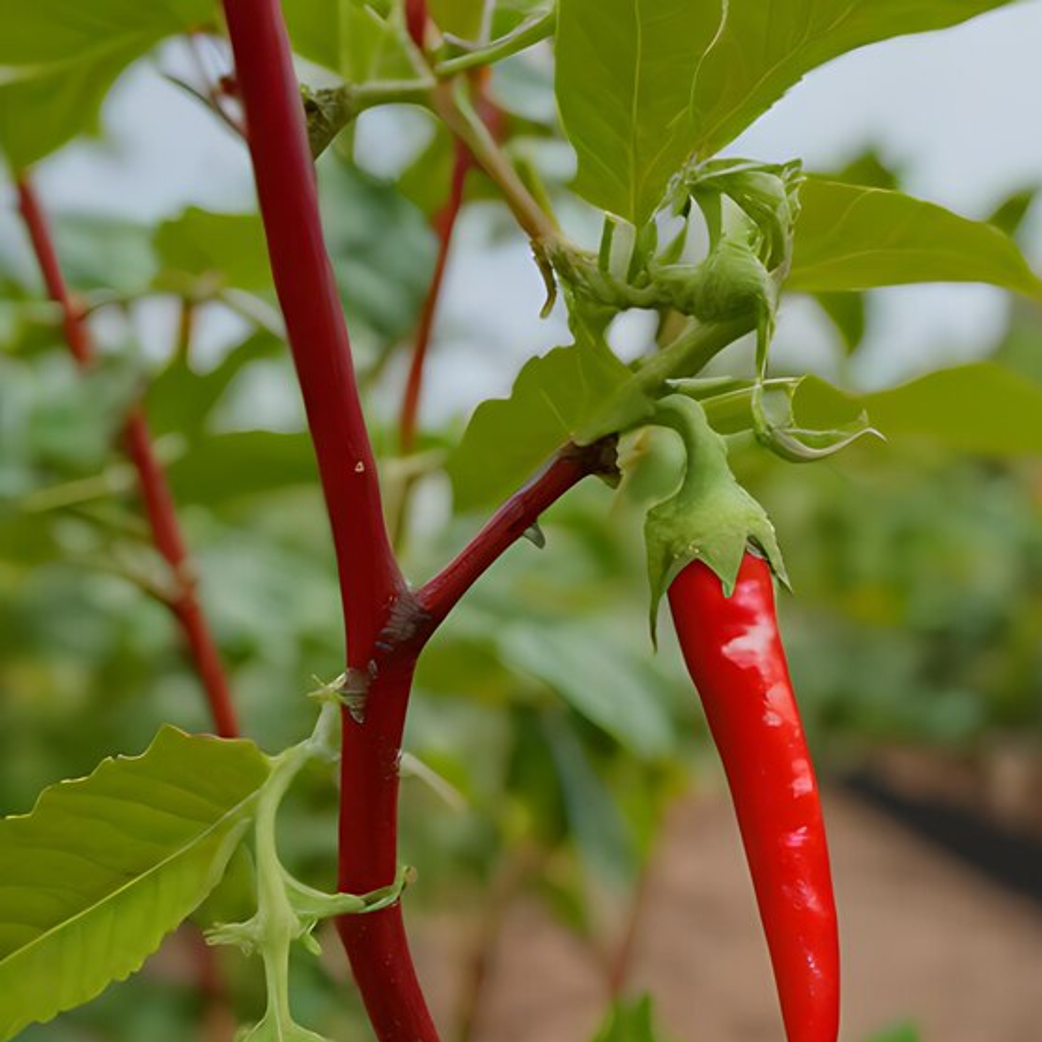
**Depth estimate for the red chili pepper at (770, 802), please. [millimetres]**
approximately 269 mm

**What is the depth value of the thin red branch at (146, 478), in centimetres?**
approximately 42.5 cm

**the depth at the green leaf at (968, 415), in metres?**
approximately 0.362 m

